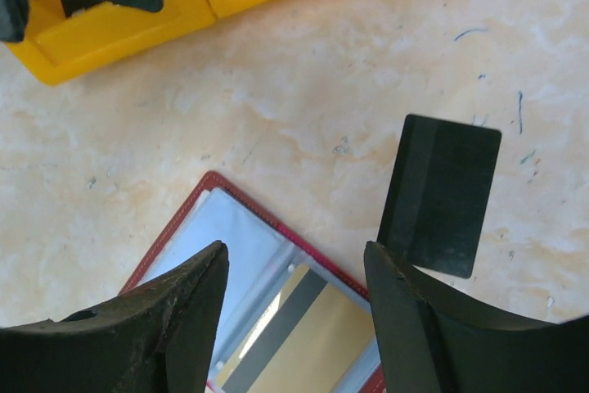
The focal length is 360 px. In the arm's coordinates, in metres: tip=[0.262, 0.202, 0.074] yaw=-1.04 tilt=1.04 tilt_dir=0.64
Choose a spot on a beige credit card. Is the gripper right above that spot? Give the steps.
Beige credit card: at (310, 336)
Going straight down, the gripper lands at: (317, 250)
Error right in the image ≈ -0.004 m
Error up in the image ≈ -0.048 m
Image right, in the arm's axes = (cos(yaw), sin(yaw)) = (cos(-1.04), sin(-1.04)) = (0.506, -0.862)
Image up, in the arm's axes = (-sin(yaw), cos(yaw)) = (0.862, 0.506)
Move = error right · image right + error up · image up = -0.004 · (0.506, -0.862) + (-0.048) · (0.862, 0.506) = (-0.043, -0.021) m
Goal = tip + move = (0.262, 0.202) + (-0.043, -0.021) = (0.219, 0.181) m
Length of the move = √((-0.043)² + (-0.021)²) = 0.048 m
Lined up (within 0.02 m)? 0.048 ≥ 0.02, so no
